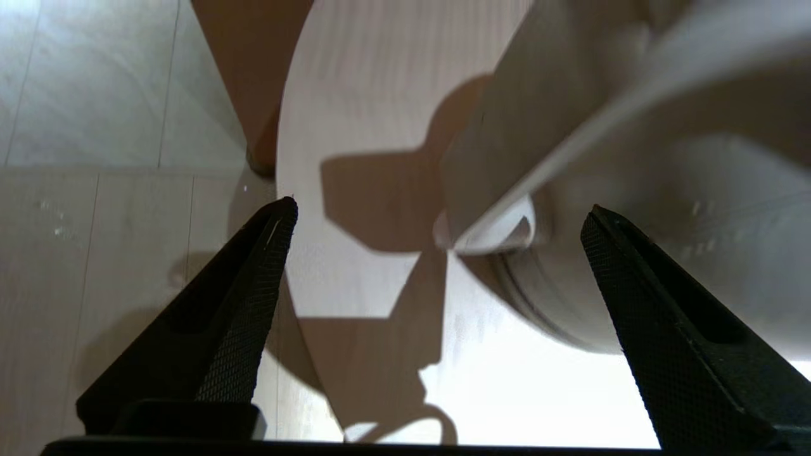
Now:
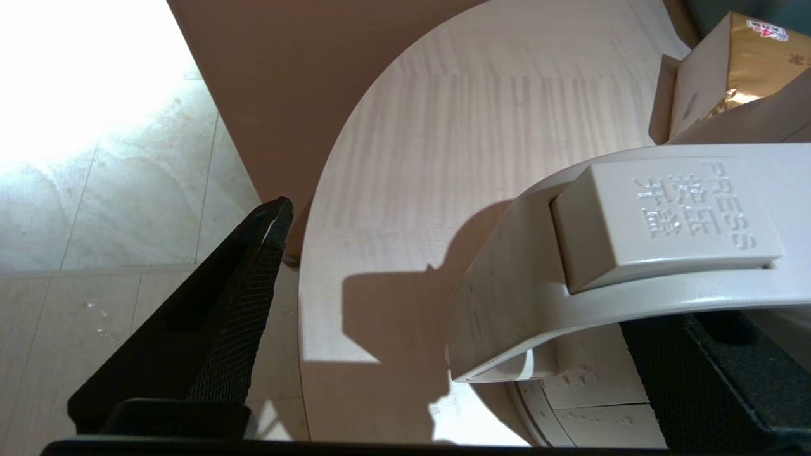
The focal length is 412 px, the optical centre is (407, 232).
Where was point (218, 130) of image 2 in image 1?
[181, 23]
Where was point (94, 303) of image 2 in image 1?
[48, 203]
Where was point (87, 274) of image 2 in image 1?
[38, 172]
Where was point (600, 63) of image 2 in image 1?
out of view
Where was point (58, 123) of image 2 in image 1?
out of view
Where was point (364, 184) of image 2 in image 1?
[352, 38]
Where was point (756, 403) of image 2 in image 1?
on the gripper
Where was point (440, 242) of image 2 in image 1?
[431, 105]
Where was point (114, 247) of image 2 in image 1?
[66, 145]
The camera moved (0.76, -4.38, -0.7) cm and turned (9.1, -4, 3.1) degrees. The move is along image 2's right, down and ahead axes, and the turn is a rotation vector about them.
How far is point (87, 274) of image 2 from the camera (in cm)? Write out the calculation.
Match in image 1: (38, 172)
Lens distortion: small
Without the rotation = (38, 172) rotated by (-9.1, 4, -3.1) degrees = (88, 257)
Disparity in y = 257 - 274 = -17 px
Pixels from centre = 257 - 232 = 25 px
Depth = (focal length · move down - pixels from centre · move ahead) / disparity = (412 · (-4.38) - 25 · (-0.7)) / (-17) = (-1804.56 - (-17.5)) / (-17) = -1787.06 / (-17) = 105.1 cm
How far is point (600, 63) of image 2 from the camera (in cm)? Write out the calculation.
Match in image 1: out of view, so can't triangulate
Depth by eye ≈ 35.3 cm
